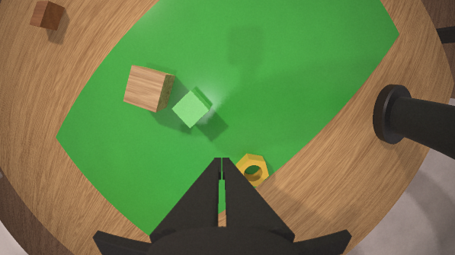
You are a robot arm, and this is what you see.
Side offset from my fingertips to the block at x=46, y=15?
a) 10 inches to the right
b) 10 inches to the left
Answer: b
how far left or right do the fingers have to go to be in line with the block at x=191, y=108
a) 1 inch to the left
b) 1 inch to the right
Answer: a
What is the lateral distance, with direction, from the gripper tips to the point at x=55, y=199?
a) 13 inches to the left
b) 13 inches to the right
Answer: a
